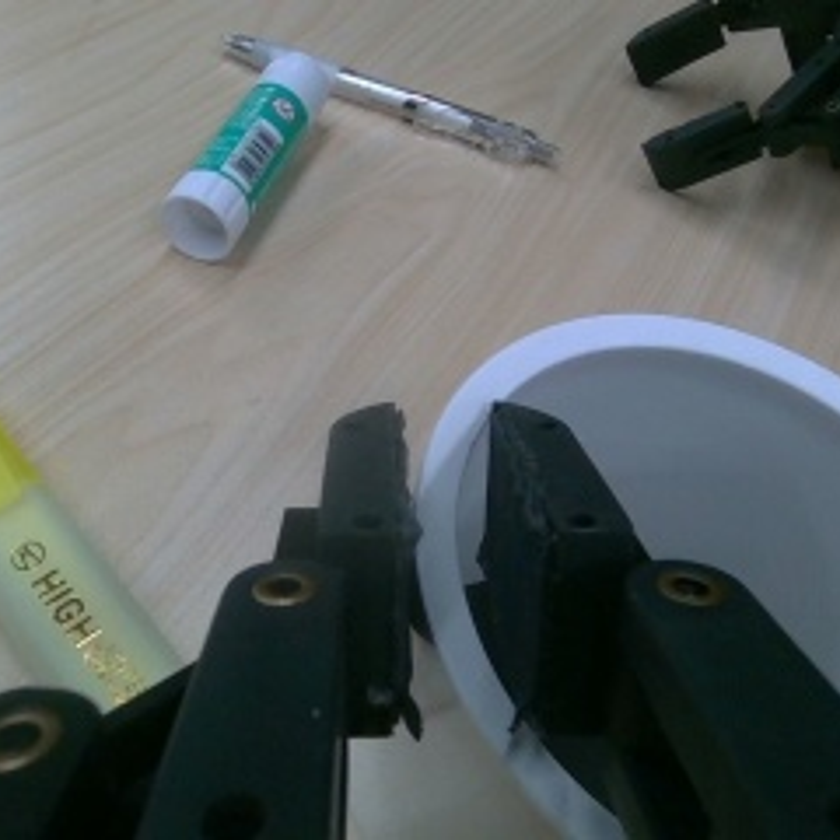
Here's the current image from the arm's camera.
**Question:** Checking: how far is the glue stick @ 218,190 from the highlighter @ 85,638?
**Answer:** 140 mm

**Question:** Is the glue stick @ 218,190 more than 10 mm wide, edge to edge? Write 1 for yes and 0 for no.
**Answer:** 1

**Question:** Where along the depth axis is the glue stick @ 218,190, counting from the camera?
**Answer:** 235 mm

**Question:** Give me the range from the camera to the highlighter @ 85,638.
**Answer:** 159 mm

